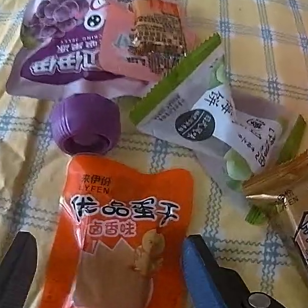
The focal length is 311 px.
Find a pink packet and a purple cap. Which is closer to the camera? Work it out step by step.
Pink packet: pixel (142, 37), depth ≈ 15.3 cm
Purple cap: pixel (86, 122), depth ≈ 13.1 cm
Comparison: 13.1 < 15.3
Closer to the camera: purple cap
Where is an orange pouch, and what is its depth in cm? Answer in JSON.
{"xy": [116, 252], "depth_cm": 11.7}
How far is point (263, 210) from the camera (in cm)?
12.1
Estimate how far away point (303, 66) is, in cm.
16.0
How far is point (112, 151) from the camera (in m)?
0.15
